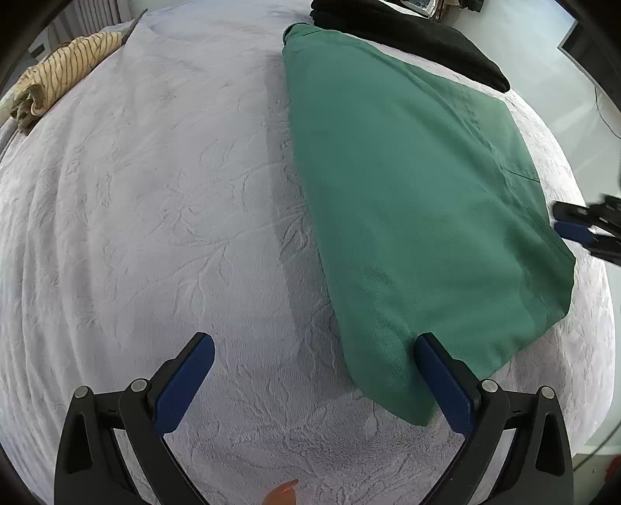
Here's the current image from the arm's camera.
**Question:** What's the range from the camera to the point at (278, 339)? (Unit: cm)
**Answer:** 11.8

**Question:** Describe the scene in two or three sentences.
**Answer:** A green piece of fabric, apparently a folded garment, lies on a surface covered with a pale, wrinkled, textured cloth. A folded black cloth sits behind it and a striped yellowish cloth is at the top left. Dark gripper fingers with blue pads reach in from the bottom, and part of another similar gripper shows at the right edge.

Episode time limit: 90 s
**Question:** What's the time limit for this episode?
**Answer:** The episode time limit is 90 s.

**Question:** Where along the depth axis is the point at (224, 229), counting from the camera? (Unit: cm)
**Answer:** 13.7

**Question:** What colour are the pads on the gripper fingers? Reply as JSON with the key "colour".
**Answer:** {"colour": "blue"}

**Question:** The green garment seen at (408, 202): more than 4.8 centimetres from the lens or not?
**Answer:** yes

**Question:** Nearer to camera: the pale bed cover seen at (155, 214), or the point at (224, 444)?
**Answer:** point at (224, 444)

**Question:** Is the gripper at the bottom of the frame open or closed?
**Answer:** Open, fingers wide apart

